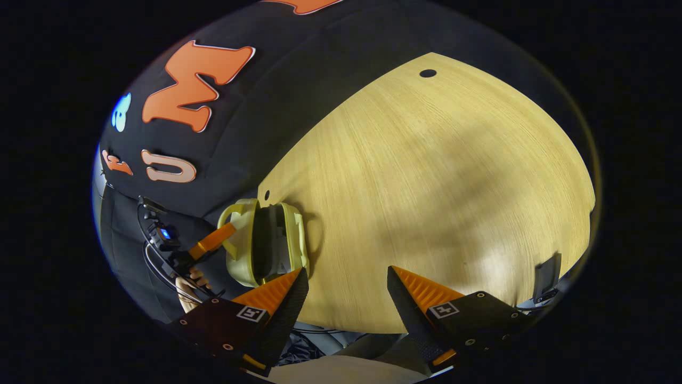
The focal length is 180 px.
depth from camera for the spot at (x=222, y=179)
Tell me briefly.

Around 67.2 cm.

If you measured straight from the spot at (x=204, y=155) to the spot at (x=365, y=307) with a ruler, what would you get? Tell me briefly.

Looks like 78.2 cm.

Does the spot at (x=197, y=194) appear closer to the camera than the spot at (x=204, y=155) in this picture? True or false?

False.

please estimate depth for the spot at (x=356, y=113)
Tell me briefly.

The spot at (x=356, y=113) sits about 47.6 cm away.

Estimate the camera's range to the spot at (x=295, y=192). Tell me briefly.

Roughly 58.5 cm.

Report the depth value at the spot at (x=323, y=94). Tell me briefly.

Close to 46.0 cm.

